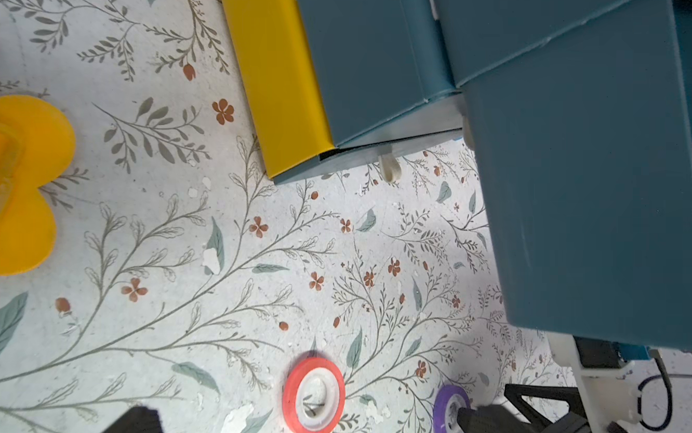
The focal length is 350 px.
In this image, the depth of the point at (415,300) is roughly 33.6 centimetres.
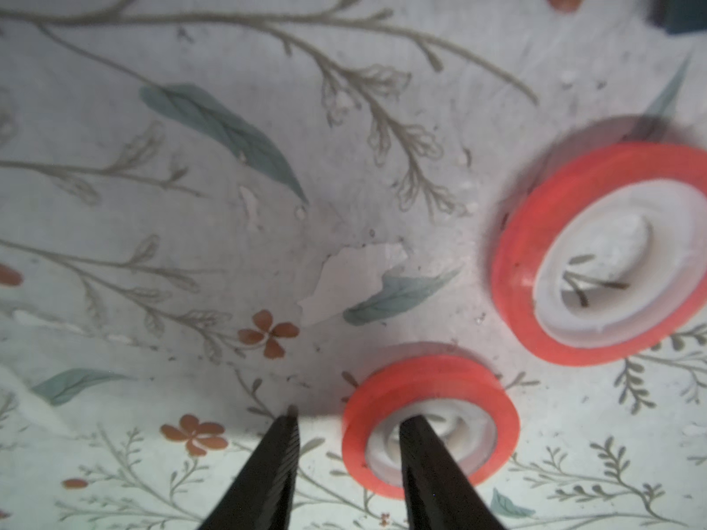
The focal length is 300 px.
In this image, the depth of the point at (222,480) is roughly 10.5 centimetres.
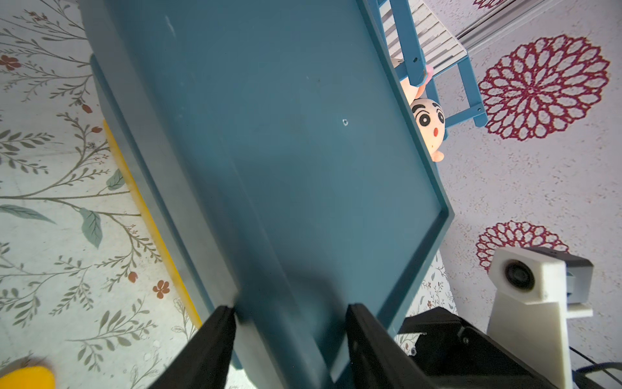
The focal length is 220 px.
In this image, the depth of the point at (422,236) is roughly 15.7 centimetres.
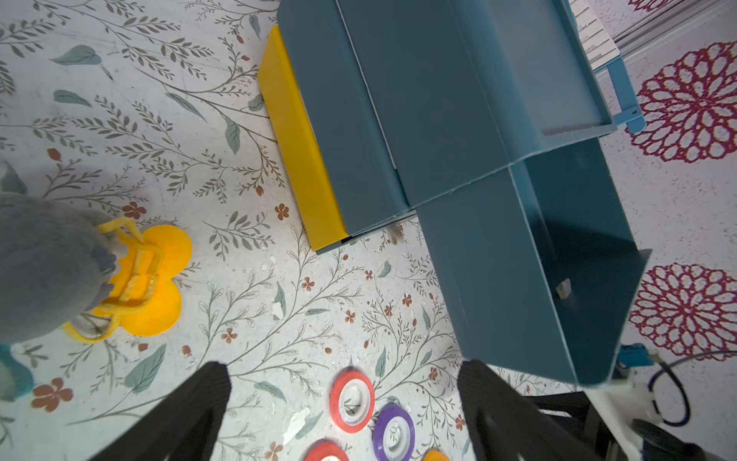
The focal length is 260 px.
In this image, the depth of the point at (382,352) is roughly 30.4 centimetres.
